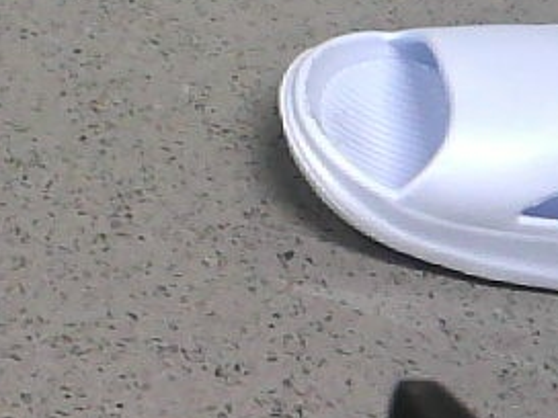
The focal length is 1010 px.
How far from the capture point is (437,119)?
327mm

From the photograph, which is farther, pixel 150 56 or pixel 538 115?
pixel 150 56

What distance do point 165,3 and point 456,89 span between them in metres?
0.123

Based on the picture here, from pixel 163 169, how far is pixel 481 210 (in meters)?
0.100

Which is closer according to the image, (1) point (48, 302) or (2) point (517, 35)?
(1) point (48, 302)

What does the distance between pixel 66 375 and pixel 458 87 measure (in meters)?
0.149

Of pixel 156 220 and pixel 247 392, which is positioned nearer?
pixel 247 392

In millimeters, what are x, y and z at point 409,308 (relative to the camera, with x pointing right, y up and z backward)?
(40, -30, -317)

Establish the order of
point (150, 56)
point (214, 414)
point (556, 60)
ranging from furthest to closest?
point (150, 56) > point (556, 60) > point (214, 414)

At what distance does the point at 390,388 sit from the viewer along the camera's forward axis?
295mm

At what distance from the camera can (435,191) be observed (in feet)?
1.001

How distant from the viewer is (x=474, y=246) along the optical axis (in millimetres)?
317

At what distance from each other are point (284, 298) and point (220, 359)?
31 millimetres

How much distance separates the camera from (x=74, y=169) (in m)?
0.316

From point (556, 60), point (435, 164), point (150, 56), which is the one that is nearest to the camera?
point (435, 164)

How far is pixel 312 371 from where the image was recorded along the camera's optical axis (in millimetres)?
292

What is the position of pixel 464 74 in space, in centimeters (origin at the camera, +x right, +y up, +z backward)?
(5.8, 4.3, -32.4)

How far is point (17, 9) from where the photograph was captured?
0.357 metres

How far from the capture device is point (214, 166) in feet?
1.093

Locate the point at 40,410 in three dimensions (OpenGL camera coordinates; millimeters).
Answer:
(-62, -52, -261)

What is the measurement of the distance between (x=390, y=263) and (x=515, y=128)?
5.7cm

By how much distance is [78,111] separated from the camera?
333 mm

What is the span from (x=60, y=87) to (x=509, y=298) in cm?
16.2
